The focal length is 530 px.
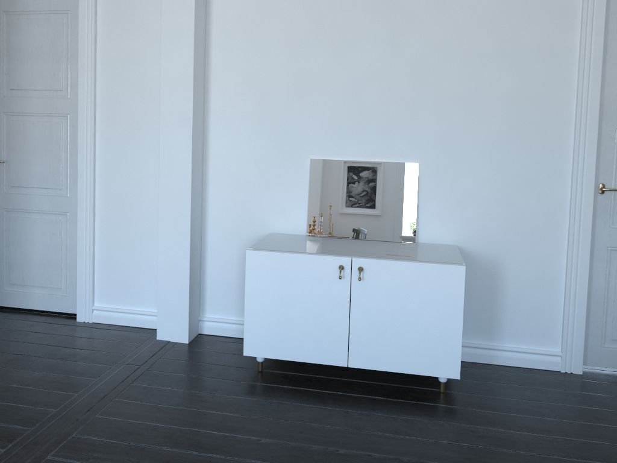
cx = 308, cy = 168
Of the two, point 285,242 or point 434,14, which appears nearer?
point 434,14

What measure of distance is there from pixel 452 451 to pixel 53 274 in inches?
119

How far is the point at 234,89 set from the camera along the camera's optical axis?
3.55 meters

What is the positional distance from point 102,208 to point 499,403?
283 centimetres

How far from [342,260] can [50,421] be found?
1.62 m

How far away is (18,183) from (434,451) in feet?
11.0

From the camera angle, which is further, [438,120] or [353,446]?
[438,120]

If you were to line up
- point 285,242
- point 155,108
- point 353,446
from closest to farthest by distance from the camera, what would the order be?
point 353,446 → point 155,108 → point 285,242

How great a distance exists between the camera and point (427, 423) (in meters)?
2.60

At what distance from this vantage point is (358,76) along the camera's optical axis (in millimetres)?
3393

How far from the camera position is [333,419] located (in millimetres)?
2609

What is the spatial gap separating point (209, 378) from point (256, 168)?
133 centimetres

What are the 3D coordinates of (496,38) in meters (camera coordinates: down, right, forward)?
(-0.79, 1.15, 3.23)

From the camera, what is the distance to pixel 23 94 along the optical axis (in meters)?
3.91

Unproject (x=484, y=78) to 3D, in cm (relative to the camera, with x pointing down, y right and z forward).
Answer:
(-55, 108, 325)

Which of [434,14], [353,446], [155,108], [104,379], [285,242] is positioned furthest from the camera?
[285,242]

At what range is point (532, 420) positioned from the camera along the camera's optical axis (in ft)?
8.72

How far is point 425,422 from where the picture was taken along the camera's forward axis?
2607mm

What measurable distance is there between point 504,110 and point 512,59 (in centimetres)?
30

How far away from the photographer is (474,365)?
329cm

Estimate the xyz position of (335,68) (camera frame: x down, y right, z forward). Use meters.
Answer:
(-0.64, 0.17, 3.42)

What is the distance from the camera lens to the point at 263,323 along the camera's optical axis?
3009 millimetres

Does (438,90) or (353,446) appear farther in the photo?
(438,90)
